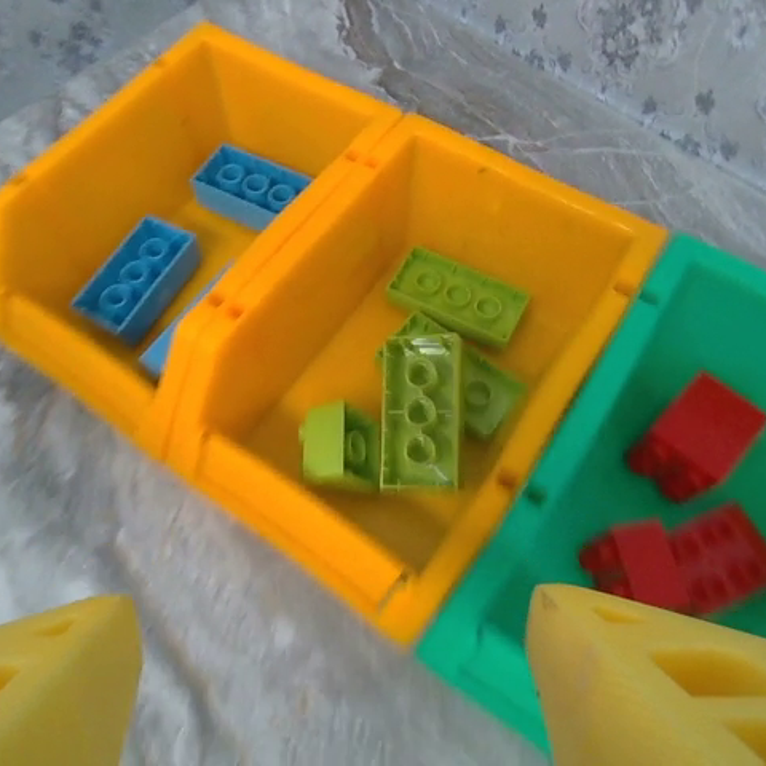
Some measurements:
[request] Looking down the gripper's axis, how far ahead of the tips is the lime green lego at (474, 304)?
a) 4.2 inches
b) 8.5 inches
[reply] b
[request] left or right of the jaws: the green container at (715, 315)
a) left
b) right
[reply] b
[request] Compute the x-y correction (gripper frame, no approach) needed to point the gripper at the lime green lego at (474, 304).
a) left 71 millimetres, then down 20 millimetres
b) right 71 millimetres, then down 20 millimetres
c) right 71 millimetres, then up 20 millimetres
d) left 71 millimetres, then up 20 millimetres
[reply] b
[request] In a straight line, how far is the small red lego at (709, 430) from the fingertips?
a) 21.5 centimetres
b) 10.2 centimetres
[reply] a
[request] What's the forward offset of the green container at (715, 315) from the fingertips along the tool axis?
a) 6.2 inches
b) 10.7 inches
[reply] a
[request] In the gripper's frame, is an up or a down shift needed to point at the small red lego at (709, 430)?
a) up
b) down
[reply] b
